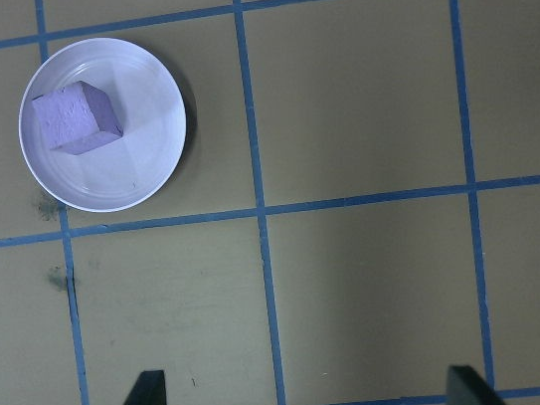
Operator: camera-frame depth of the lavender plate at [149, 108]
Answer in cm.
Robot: 54.5 centimetres from the camera.
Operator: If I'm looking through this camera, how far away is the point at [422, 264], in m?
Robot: Depth: 0.525 metres.
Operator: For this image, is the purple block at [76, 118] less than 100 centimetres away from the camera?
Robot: yes
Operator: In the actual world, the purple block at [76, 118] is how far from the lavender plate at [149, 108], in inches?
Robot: Roughly 3.4 inches in a straight line.
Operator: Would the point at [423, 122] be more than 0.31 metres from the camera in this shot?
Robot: yes
